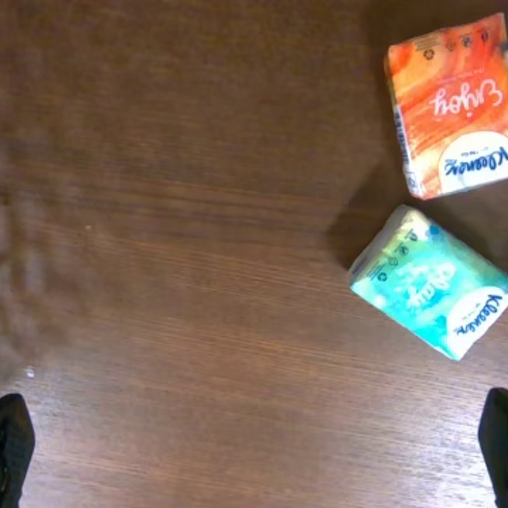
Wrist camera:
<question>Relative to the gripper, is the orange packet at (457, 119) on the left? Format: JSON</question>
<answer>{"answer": false}</answer>
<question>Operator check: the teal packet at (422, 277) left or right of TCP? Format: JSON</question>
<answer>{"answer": "right"}</answer>
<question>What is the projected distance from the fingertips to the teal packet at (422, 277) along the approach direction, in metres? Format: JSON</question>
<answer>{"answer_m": 0.136}</answer>
